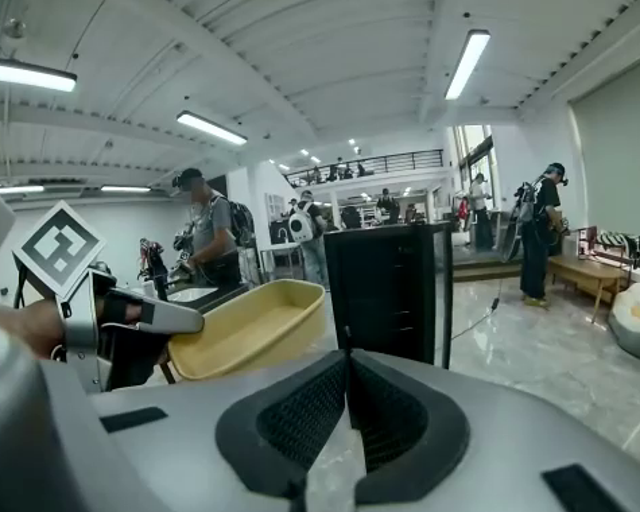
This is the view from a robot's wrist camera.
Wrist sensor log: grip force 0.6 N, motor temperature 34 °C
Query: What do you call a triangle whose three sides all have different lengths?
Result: It's called a scalene triangle.
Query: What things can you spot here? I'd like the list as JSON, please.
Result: ["gripper", "yellow tub", "dark upright panel", "black and white square marker", "people", "backpacks", "wooden table", "ceiling lights", "railing", "windows"]
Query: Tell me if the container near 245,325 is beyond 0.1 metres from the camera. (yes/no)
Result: Yes
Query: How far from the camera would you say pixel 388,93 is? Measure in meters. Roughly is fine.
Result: 2.4
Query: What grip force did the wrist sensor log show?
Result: It showed 0.6 N.
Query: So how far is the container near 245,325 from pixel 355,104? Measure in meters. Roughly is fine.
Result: 3.5
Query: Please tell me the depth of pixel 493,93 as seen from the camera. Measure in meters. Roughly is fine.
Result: 1.9
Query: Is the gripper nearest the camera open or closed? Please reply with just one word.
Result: Open
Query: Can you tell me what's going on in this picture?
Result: A gripper's camera looks out over a bright, white-walled room where several people wearing headgear and backpacks are standing, with a yellow tub held on the left and a dark upright panel in front.
